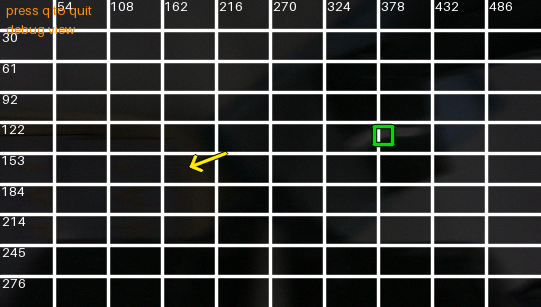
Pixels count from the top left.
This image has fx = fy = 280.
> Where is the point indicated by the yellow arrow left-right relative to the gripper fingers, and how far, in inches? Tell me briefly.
Best guess: 1.6 inches to the left.
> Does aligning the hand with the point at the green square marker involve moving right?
yep
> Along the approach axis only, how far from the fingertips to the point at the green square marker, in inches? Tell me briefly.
Close to 1.0 inches.
